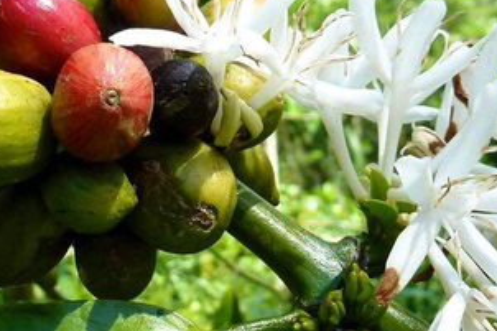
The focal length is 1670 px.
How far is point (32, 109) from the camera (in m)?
0.184
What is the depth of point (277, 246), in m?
0.199
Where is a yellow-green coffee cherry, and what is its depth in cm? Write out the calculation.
Pixel: (181, 195)
Edge pixels: (180, 142), (185, 252)
Apparent size = √((185 − 180)² + (252 − 142)²) = 110 px
True size ≈ 1.3 cm
Depth = focal length × true size ÷ apparent size = 1670 × 1.3 ÷ 110 = 19.7 cm
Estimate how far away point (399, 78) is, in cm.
20.7
